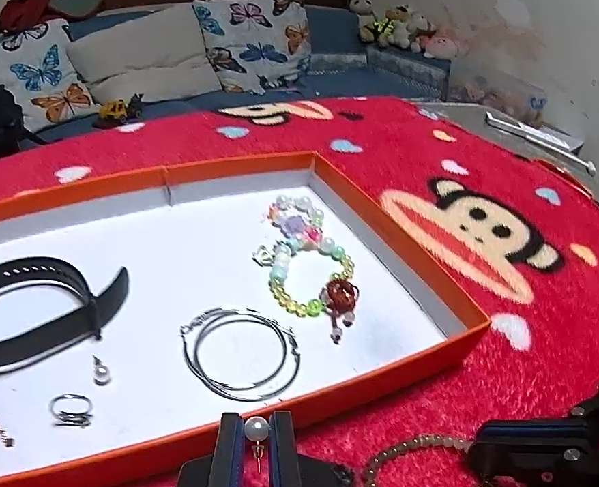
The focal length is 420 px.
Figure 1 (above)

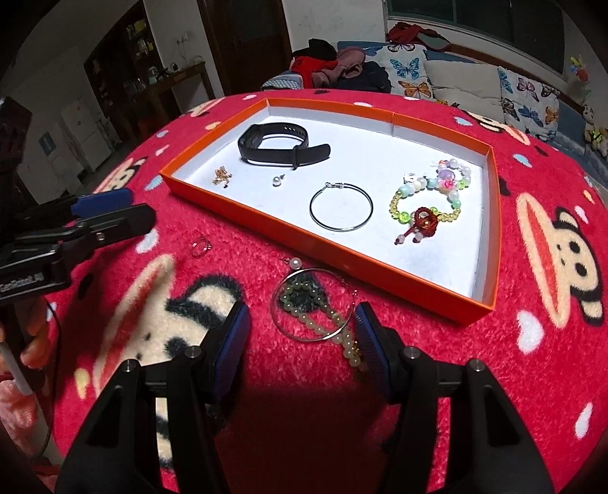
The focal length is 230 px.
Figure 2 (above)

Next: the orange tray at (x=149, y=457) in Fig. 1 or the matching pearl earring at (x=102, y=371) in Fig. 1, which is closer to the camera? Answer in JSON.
{"answer": "orange tray"}

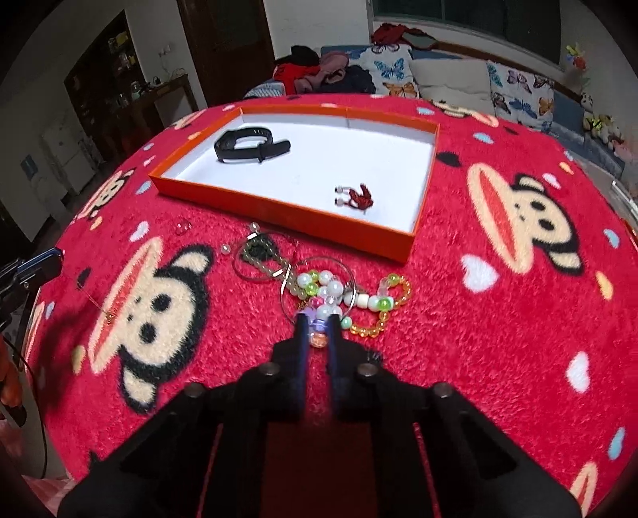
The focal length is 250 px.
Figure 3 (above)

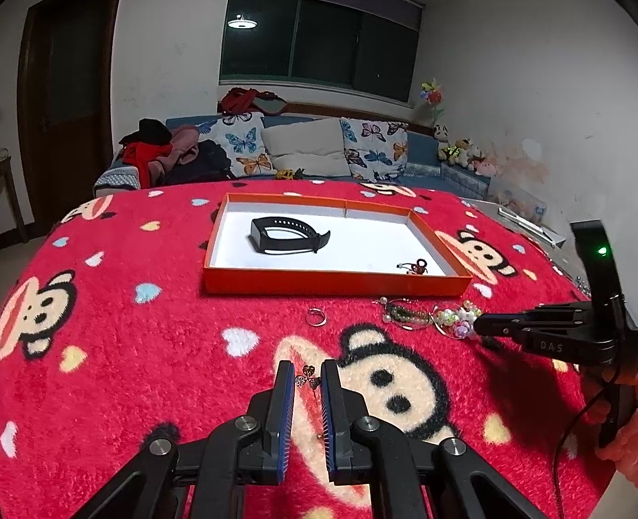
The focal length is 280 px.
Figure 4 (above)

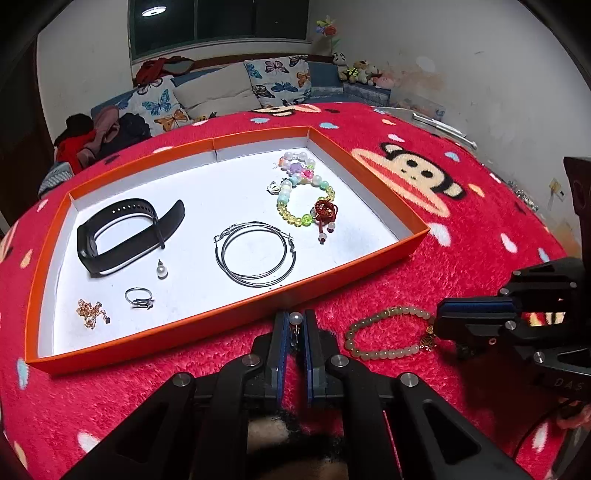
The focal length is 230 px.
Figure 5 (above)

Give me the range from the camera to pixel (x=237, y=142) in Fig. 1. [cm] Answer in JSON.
{"answer_cm": 39.4}

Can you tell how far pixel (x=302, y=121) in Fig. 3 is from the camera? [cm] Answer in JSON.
{"answer_cm": 30.5}

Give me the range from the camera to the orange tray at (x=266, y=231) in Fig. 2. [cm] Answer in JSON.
{"answer_cm": 15.8}

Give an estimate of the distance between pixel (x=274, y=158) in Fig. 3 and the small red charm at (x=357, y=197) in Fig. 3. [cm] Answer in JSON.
{"answer_cm": 12.3}

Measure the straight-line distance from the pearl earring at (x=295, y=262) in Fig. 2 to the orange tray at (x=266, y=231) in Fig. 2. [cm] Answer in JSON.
{"answer_cm": 3.0}

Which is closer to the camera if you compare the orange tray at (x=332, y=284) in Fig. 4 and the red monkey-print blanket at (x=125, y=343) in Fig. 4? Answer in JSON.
{"answer": "red monkey-print blanket"}

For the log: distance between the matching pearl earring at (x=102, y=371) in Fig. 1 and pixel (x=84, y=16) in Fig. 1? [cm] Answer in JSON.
{"answer_cm": 187.6}

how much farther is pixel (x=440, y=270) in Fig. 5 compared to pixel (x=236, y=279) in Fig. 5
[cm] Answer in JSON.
{"answer_cm": 2.1}

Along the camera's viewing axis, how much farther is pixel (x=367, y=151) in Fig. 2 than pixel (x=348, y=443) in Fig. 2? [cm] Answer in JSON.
{"answer_cm": 13.5}

